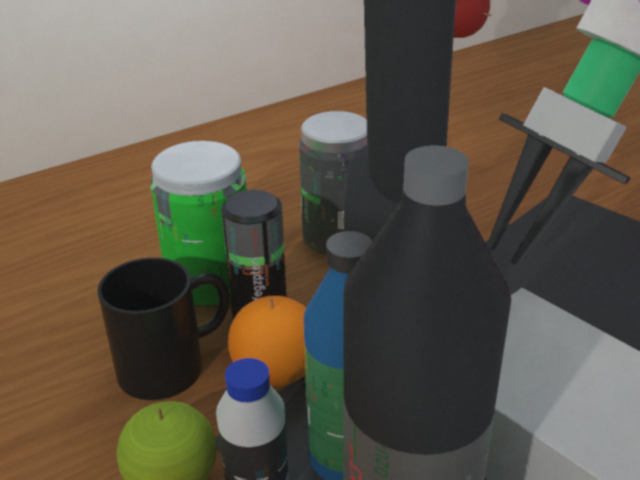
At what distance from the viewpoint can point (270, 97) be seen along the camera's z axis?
1.167m

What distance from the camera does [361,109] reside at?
1151 mm

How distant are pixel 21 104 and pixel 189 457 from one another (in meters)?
0.582

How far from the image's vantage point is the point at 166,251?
754 millimetres

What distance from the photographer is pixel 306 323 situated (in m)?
0.537

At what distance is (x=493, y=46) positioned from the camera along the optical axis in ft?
4.433

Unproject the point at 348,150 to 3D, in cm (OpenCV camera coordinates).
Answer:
(2.8, -8.8, 77.5)

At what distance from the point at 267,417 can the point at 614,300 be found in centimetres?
40.8

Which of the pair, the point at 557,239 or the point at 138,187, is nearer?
the point at 557,239

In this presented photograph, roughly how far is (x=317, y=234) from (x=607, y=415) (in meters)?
0.370

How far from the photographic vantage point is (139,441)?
55.8cm

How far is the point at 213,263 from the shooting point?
746 millimetres

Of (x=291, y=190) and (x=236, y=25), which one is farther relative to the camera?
(x=236, y=25)

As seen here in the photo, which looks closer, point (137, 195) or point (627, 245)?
point (627, 245)

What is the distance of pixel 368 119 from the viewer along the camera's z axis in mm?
610

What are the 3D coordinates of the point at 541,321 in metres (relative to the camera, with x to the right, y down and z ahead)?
(0.179, 0.066, 0.637)

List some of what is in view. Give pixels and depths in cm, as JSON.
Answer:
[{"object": "mug", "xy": [159, 334], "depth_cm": 63.8}, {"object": "jar", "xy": [195, 207], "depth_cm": 70.9}]

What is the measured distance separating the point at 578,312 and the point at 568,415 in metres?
0.229
